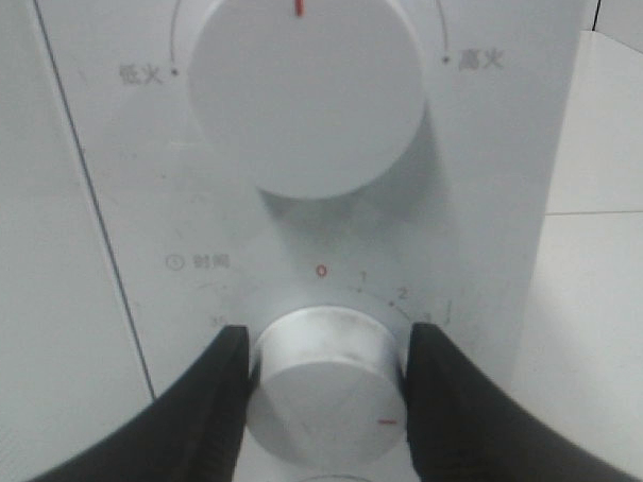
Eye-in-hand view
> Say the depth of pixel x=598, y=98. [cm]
61.3 centimetres.
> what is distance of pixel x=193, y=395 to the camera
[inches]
3.4 inches.
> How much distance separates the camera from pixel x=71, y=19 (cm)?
9.1 centimetres.
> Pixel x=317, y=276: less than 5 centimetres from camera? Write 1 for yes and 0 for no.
0
